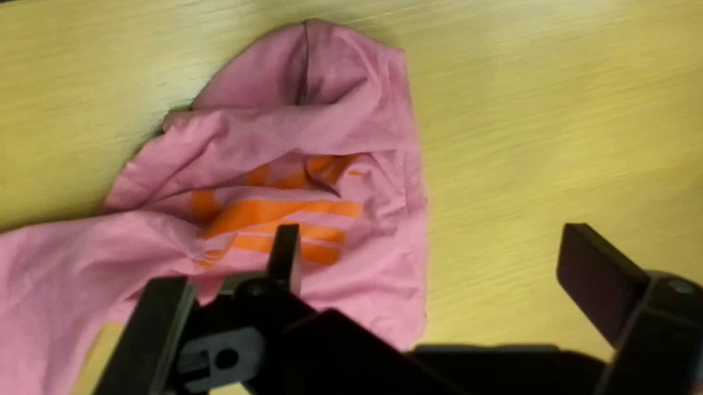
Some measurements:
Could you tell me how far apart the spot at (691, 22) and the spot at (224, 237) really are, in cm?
35.0 centimetres

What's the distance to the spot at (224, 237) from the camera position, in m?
0.255 metres

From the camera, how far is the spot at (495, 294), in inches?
14.3 inches

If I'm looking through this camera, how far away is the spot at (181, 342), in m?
0.098 metres

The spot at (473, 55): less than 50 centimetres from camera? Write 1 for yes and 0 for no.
1

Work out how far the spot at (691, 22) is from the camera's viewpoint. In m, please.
0.337 metres

